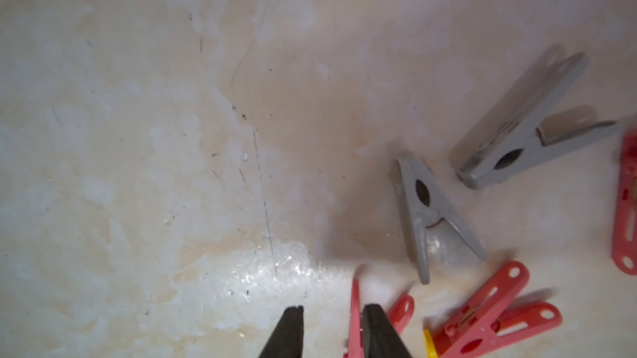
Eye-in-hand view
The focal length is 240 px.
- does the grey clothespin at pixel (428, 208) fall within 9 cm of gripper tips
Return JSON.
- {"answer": true}
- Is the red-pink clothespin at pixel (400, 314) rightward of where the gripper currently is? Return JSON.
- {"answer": true}
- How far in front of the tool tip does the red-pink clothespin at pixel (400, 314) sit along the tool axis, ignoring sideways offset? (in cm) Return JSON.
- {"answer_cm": 1.9}
